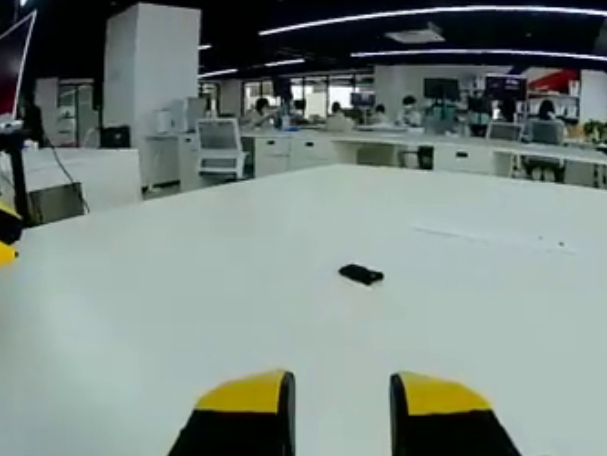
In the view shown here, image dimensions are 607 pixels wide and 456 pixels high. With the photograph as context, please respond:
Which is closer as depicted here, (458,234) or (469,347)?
(469,347)

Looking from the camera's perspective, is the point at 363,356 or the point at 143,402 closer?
the point at 143,402

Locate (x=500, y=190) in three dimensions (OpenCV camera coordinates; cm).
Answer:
(41.1, -7.6, 72.7)

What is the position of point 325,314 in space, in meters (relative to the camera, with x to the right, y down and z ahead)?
(0.016, 0.067, 0.290)

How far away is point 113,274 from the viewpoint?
1.214ft

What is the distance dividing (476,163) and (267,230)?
6.765 ft

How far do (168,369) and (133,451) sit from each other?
0.072m

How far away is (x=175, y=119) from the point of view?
4162mm

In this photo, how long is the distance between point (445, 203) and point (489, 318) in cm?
39.2

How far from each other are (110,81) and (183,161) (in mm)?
2036

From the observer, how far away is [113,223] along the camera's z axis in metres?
0.557

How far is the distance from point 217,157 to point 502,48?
12.951 ft

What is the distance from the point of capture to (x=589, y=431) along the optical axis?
136mm

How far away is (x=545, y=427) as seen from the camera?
149mm

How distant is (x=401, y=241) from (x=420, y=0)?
4853 mm

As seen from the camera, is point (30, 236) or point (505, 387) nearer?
point (505, 387)

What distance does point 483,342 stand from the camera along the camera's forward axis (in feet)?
0.773

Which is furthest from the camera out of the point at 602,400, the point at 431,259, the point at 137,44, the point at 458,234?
the point at 137,44

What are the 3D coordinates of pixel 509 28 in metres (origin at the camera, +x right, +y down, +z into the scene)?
(2.684, -2.663, 4.061)

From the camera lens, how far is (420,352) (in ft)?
0.765

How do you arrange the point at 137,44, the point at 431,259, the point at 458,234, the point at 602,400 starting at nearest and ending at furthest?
the point at 602,400, the point at 431,259, the point at 458,234, the point at 137,44

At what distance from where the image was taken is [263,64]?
16.561 ft

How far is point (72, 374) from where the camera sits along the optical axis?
207 millimetres
